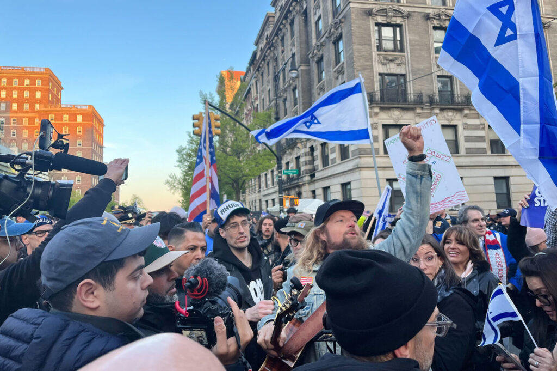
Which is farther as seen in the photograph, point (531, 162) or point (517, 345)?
point (517, 345)

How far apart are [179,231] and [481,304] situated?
295 cm

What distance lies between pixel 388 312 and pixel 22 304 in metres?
2.20

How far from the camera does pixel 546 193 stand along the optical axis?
287 cm

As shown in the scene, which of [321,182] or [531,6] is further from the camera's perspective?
[321,182]

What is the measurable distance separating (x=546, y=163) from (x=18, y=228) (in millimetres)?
4710

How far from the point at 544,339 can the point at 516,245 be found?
189 cm

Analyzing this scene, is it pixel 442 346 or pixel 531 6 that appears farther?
pixel 531 6

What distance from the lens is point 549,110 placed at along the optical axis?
3039 millimetres

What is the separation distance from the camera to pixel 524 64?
3189 mm

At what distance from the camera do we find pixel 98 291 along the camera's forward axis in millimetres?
1717

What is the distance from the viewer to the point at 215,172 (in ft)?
31.2

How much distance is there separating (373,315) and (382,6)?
2750 centimetres

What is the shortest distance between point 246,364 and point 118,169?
177 centimetres

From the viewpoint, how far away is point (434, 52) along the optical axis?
83.5ft

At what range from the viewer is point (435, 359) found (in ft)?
8.23

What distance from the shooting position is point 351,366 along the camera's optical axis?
55.1 inches

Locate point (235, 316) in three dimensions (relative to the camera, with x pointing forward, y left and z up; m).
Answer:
(2.16, 0.25, -0.75)

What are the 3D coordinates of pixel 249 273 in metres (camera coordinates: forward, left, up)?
(4.18, 0.32, -0.98)

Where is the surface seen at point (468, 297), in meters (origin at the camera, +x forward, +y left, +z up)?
(3.00, -1.50, -0.89)

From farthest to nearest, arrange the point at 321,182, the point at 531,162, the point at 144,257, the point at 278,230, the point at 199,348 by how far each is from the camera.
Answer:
the point at 321,182
the point at 278,230
the point at 531,162
the point at 144,257
the point at 199,348

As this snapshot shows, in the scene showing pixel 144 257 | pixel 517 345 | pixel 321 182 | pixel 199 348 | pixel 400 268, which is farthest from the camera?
pixel 321 182

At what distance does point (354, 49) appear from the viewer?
80.5ft
